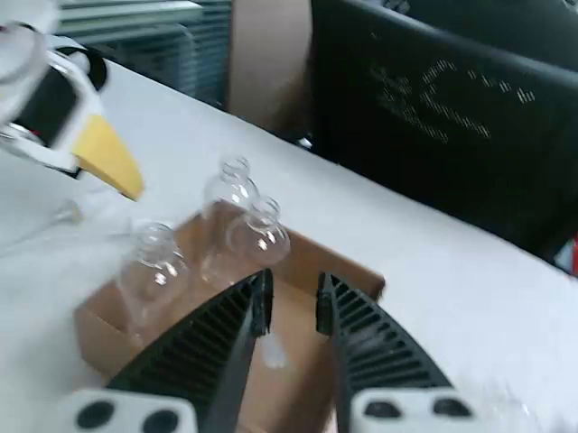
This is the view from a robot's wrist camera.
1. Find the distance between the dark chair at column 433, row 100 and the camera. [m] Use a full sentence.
The dark chair at column 433, row 100 is at a depth of 0.526 m.
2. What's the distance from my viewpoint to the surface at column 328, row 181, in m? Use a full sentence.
Seen from the camera, the surface at column 328, row 181 lies at a depth of 0.507 m.
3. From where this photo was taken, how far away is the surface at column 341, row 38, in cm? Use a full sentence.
Looking through the camera, the surface at column 341, row 38 is about 54.0 cm away.
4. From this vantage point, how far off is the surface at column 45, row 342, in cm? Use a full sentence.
Measured from the camera, the surface at column 45, row 342 is 27.1 cm away.
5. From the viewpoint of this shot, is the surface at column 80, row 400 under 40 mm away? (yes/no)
no
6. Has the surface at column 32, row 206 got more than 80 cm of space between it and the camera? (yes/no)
no
